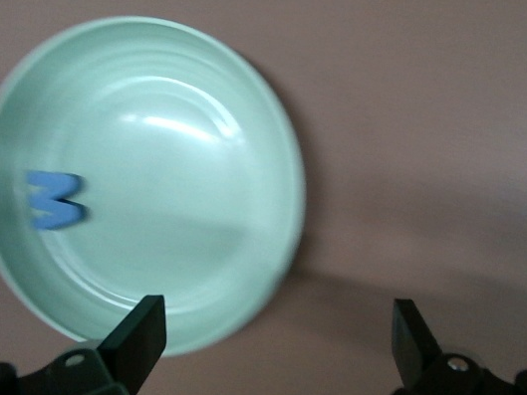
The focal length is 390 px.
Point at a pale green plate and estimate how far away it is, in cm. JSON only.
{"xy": [152, 258], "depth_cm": 24.6}
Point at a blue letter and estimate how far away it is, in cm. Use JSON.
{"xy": [55, 200], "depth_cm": 24.5}
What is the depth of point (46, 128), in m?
0.24
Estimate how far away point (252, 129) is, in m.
0.23
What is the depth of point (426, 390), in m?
0.09
